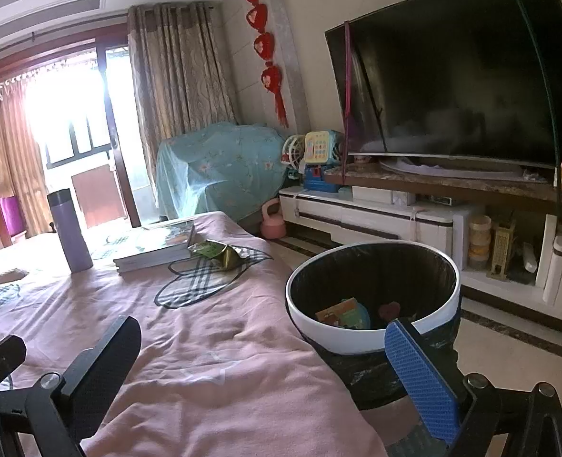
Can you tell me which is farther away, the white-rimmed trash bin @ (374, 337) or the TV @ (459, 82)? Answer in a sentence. Between the white-rimmed trash bin @ (374, 337) and the TV @ (459, 82), the one lying at greater depth is the TV.
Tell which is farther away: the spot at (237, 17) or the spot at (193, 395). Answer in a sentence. Between the spot at (193, 395) and the spot at (237, 17), the one that lies farther from the camera is the spot at (237, 17).
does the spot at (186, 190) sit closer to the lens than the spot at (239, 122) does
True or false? True
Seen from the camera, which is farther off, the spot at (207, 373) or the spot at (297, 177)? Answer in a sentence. When the spot at (207, 373) and the spot at (297, 177) are compared by camera distance, the farther is the spot at (297, 177).
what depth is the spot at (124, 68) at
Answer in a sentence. The spot at (124, 68) is at a depth of 2.21 m.
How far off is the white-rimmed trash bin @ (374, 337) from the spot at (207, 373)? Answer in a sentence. The spot at (207, 373) and the white-rimmed trash bin @ (374, 337) sit about 0.15 m from each other.
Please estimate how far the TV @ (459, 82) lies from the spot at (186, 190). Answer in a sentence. The distance of the TV @ (459, 82) from the spot at (186, 190) is about 1.73 m.
